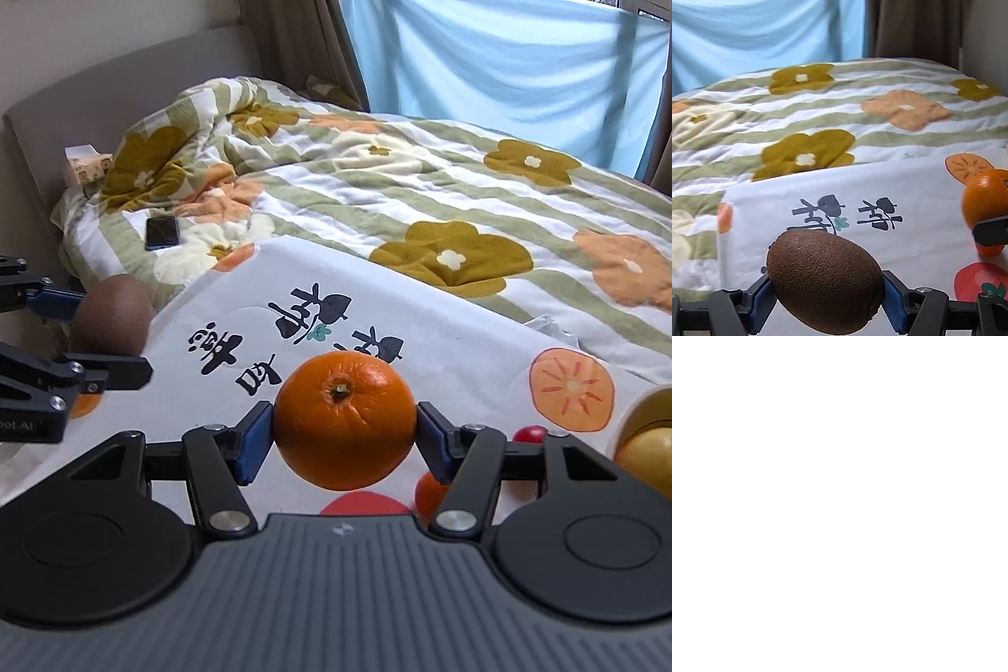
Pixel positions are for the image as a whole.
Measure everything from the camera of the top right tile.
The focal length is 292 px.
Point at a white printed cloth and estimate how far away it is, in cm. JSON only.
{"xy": [912, 191], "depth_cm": 36.3}
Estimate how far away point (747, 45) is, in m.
1.312
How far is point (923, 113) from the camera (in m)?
0.869
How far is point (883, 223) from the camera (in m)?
0.329
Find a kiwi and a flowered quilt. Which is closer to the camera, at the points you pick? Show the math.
Kiwi: pixel (826, 282), depth ≈ 12.2 cm
Flowered quilt: pixel (755, 129), depth ≈ 87.8 cm
Depths: 12.2 < 87.8
Closer to the camera: kiwi
